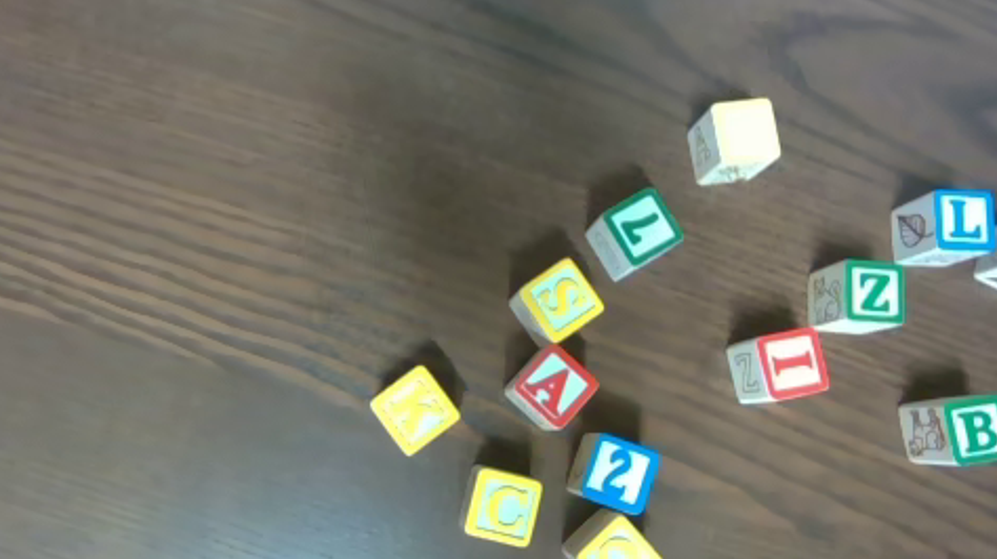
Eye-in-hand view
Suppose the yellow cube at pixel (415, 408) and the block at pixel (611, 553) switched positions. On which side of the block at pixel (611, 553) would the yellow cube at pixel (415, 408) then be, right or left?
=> right
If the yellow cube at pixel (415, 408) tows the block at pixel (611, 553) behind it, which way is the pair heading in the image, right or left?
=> left
